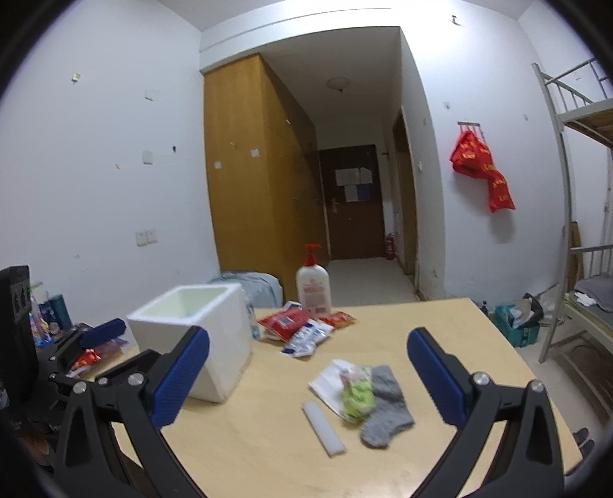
Which is nearer to the camera, would you say: point (209, 215) or point (124, 167)?

Point (124, 167)

depth of point (191, 85)
No need to be exact.

About 1.6 m

Which one is closer to the lens, point (225, 285) or point (336, 322), in this image?

Point (225, 285)

